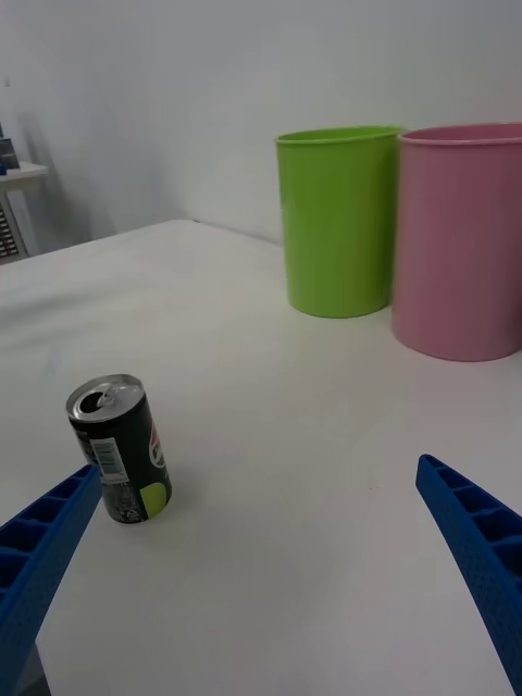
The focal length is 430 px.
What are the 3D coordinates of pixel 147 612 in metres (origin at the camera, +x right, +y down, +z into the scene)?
(-0.068, 0.162, 0.262)

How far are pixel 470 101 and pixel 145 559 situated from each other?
1.947ft

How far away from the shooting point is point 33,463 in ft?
1.259

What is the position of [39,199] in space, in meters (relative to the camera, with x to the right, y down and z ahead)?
(-1.132, -0.793, 2.212)

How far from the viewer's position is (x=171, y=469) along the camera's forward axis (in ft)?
1.200

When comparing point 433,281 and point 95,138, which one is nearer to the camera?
point 433,281

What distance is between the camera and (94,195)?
157.9 cm

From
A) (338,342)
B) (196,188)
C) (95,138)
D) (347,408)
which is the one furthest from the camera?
(95,138)

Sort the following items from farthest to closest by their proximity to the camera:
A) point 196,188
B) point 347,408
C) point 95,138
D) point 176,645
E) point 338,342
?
point 95,138, point 196,188, point 338,342, point 347,408, point 176,645

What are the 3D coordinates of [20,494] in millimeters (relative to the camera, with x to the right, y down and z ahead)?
(-198, 120, 354)

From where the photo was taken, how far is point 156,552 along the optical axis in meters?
0.298

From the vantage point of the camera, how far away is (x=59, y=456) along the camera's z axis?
389 millimetres

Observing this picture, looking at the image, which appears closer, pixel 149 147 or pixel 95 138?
pixel 149 147

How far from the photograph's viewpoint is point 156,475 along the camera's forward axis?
312 millimetres

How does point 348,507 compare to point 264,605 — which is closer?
point 264,605

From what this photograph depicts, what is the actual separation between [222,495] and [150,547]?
0.213 feet

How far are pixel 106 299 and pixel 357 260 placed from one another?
0.409m

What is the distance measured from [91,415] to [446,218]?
35.3cm

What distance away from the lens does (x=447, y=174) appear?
15.00 inches

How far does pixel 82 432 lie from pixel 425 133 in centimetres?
46.8

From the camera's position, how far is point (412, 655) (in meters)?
0.230

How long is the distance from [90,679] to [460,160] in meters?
0.459

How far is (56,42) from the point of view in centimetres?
132.4
